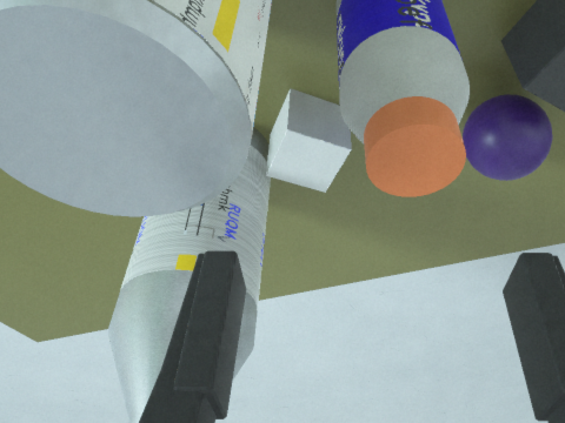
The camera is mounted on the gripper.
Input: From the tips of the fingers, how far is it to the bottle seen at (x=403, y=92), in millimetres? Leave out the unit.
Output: 56
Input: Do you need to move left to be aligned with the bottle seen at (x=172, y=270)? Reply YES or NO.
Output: YES.
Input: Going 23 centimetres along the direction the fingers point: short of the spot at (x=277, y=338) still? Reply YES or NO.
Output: NO.
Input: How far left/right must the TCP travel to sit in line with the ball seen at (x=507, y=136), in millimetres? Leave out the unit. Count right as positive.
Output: 68
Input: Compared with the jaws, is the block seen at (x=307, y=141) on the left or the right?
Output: left
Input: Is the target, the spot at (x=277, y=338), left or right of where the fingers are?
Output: left
